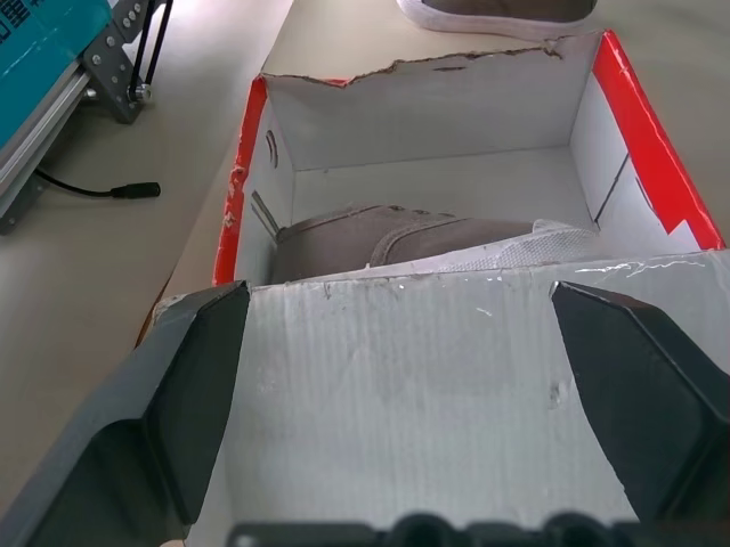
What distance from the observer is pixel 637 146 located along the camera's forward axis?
0.697ft

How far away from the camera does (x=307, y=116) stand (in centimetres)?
28.4

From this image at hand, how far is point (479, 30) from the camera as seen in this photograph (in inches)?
15.06

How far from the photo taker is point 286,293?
16.2 centimetres

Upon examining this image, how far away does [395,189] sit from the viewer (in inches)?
11.86

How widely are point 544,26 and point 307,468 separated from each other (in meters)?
0.381

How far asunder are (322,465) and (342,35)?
373 mm

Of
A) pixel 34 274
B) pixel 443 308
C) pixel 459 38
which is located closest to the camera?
pixel 443 308

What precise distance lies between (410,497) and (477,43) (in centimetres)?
35.9

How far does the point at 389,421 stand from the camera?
0.518 feet

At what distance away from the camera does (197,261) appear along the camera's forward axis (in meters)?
0.296

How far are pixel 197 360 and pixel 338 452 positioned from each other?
4.01 inches

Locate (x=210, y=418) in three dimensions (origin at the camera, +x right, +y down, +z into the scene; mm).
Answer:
(-27, 25, 79)

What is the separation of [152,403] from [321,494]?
0.120 m

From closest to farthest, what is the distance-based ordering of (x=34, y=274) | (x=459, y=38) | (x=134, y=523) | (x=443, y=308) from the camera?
(x=134, y=523), (x=443, y=308), (x=34, y=274), (x=459, y=38)

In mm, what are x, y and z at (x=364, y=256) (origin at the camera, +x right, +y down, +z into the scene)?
(0, -9, 216)

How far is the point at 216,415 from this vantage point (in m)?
0.081

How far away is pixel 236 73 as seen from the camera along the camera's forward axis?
1.300 ft

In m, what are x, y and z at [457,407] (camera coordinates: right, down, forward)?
(0.032, 0.045, 0.155)

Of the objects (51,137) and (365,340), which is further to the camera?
(51,137)

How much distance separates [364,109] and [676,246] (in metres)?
0.186

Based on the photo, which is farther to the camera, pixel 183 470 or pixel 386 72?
pixel 386 72

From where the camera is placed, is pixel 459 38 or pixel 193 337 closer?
pixel 193 337
